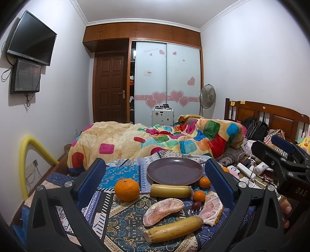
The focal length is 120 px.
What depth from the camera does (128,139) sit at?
0.760 metres

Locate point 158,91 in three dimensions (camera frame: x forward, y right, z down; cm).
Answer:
(221.1, 5.5, -64.7)

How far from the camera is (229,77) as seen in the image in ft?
4.975

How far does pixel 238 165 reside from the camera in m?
0.638

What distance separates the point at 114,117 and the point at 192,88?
6.203 ft

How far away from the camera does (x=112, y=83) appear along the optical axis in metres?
2.559

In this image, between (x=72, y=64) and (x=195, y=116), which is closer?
(x=195, y=116)

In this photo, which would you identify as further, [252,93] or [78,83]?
[78,83]

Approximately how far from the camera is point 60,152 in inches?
49.51

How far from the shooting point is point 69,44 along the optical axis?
122.0cm

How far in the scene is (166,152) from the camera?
60.8 centimetres

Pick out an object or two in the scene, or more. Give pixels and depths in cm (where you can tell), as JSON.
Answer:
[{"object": "yellow foam tube", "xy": [22, 159]}, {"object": "empty purple plate", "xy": [174, 170], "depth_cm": 40.6}]

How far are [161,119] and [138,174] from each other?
1.578 metres

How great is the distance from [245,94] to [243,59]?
513mm

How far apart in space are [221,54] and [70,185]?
231.1 cm

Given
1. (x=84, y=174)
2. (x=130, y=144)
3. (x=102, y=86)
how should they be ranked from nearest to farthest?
(x=84, y=174) < (x=130, y=144) < (x=102, y=86)

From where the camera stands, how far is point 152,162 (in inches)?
17.40

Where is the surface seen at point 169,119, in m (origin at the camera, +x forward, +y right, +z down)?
(1.936, 0.231, -0.089)
